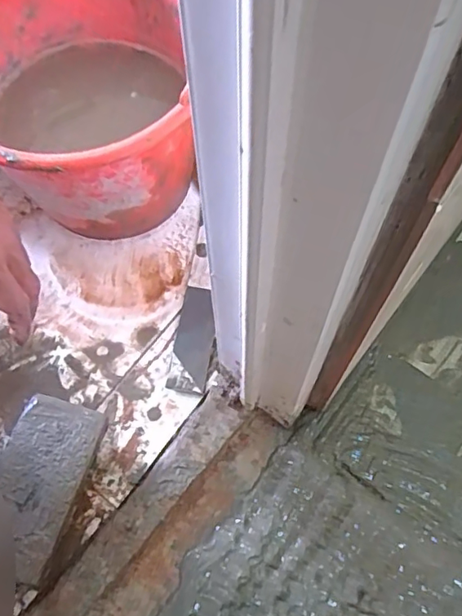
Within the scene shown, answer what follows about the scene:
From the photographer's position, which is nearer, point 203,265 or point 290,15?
point 290,15

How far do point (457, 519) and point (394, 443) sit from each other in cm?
9.1

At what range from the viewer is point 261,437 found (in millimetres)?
549

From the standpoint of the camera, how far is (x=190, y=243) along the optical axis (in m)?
0.651

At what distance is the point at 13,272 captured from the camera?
43.4 cm

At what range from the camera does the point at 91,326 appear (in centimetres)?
60.7

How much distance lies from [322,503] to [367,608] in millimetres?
100

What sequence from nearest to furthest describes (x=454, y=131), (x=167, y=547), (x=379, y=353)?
(x=454, y=131)
(x=167, y=547)
(x=379, y=353)

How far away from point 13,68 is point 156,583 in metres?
0.577

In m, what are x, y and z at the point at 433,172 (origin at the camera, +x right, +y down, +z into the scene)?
(0.080, -0.054, 0.209)

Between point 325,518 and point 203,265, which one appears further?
point 203,265

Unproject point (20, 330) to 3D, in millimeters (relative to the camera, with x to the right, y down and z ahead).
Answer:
(-178, 20, 455)

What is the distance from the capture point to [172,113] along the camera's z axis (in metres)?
0.476

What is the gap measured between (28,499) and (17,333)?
15.1 cm

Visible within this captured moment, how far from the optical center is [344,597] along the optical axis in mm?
486

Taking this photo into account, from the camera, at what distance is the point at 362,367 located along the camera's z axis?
1.847 feet

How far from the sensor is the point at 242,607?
1.573 ft

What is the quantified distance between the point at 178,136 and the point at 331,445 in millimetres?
347

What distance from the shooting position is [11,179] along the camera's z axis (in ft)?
1.885

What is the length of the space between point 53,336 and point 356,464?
1.178ft

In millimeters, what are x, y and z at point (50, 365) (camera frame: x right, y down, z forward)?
(-200, 64, 593)

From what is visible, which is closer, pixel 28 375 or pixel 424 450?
pixel 424 450

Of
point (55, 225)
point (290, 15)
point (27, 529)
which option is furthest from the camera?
point (55, 225)
